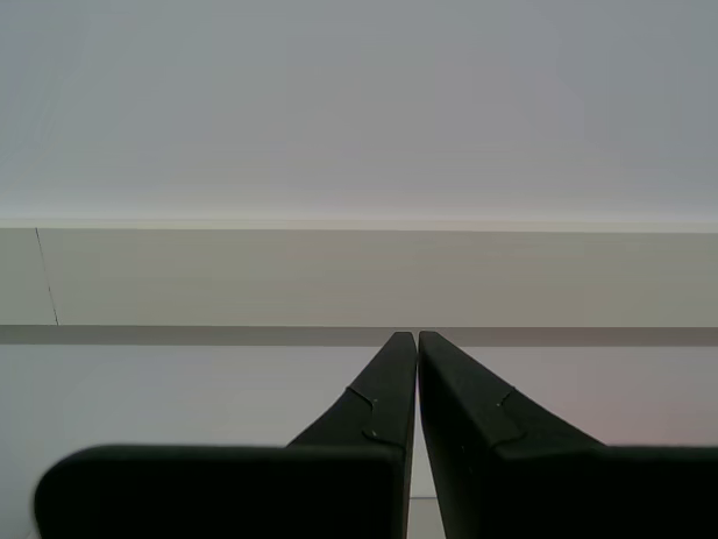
- less depth (the point at column 548, row 128 vs the point at column 605, row 431): The point at column 548, row 128.
- the point at column 228, row 430 camera range: 539 millimetres.
- depth at the point at column 220, row 62: 410 millimetres.
- distance from camera to the point at column 496, row 90: 413 millimetres.
- point-to-point distance the point at column 554, row 37–the point at column 496, row 90: 66 millimetres.
- the point at column 554, row 37 distance from lens: 398 millimetres.
